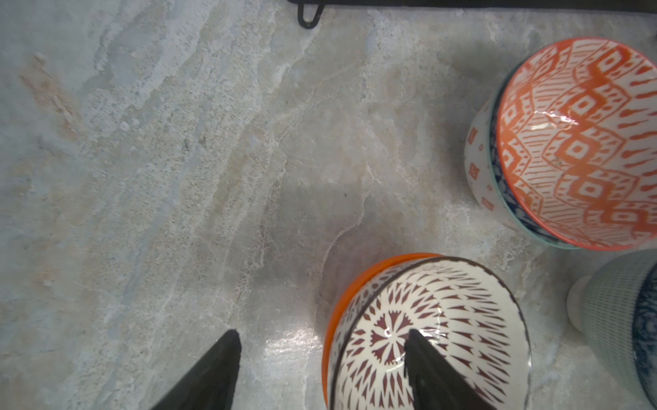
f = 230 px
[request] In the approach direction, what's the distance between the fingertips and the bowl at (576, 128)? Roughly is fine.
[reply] ~109 millimeters.
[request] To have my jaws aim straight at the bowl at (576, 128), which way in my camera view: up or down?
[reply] Up.
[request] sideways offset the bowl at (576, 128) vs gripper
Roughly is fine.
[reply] 181 millimeters to the right.
